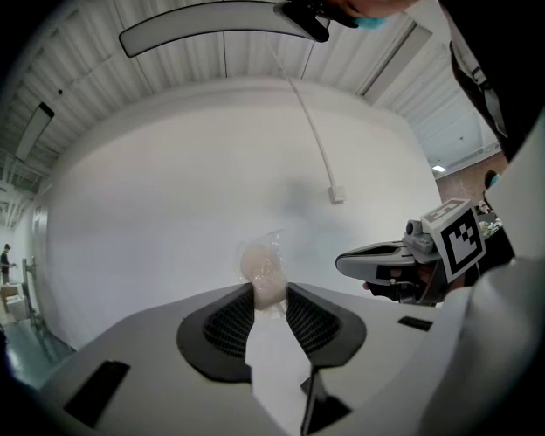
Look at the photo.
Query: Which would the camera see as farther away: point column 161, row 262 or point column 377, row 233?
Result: Point column 377, row 233
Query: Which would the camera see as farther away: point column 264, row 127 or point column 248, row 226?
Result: Point column 264, row 127
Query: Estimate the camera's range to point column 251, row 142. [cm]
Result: 67.5 cm
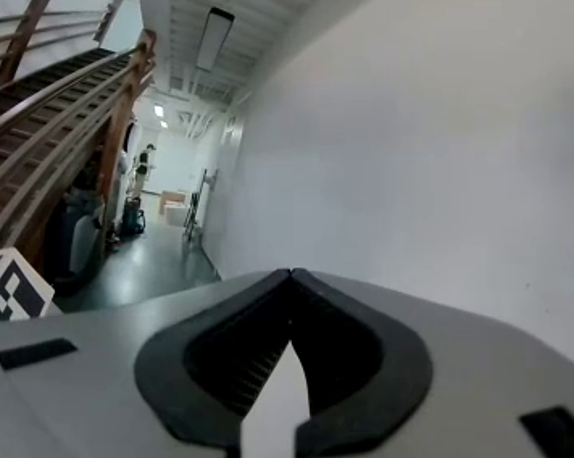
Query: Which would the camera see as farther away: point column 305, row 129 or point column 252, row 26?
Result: Point column 252, row 26
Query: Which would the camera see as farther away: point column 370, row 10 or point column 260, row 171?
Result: Point column 260, row 171
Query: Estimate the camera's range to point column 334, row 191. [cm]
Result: 97.7 cm
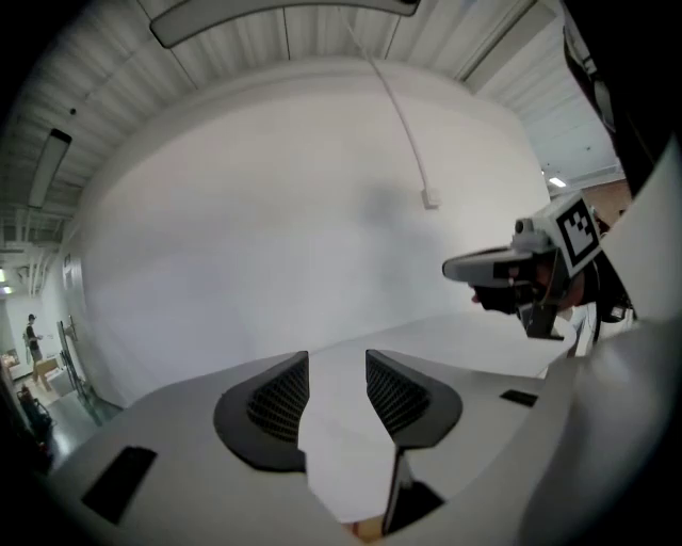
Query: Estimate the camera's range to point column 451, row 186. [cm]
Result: 69.6 cm
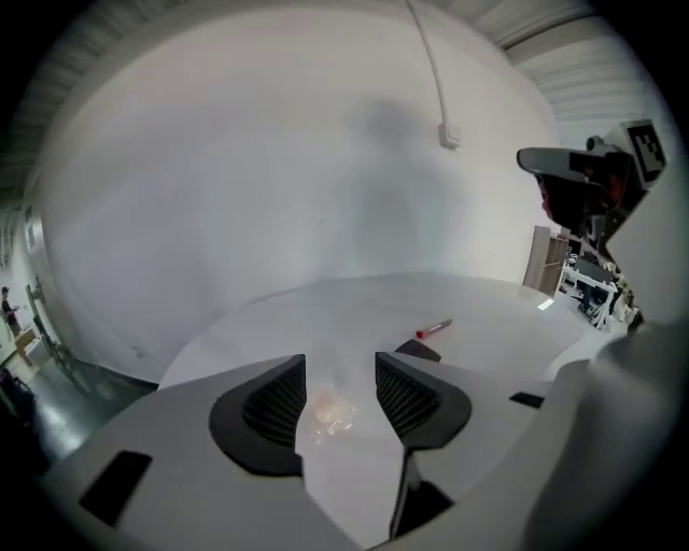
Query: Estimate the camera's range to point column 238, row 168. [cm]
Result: 39.8 cm
